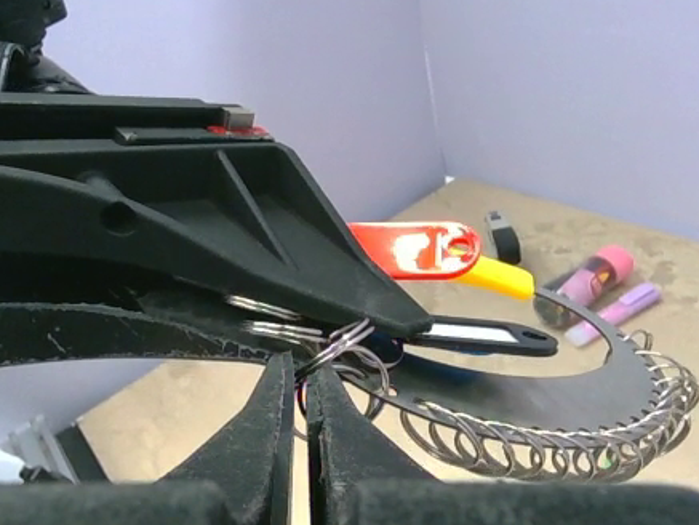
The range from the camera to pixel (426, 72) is 1.016 m.
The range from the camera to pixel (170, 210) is 0.172 m.
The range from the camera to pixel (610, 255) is 0.739 m.
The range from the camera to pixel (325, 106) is 0.916 m.
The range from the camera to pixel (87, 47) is 0.695 m.
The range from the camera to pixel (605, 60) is 0.775 m.
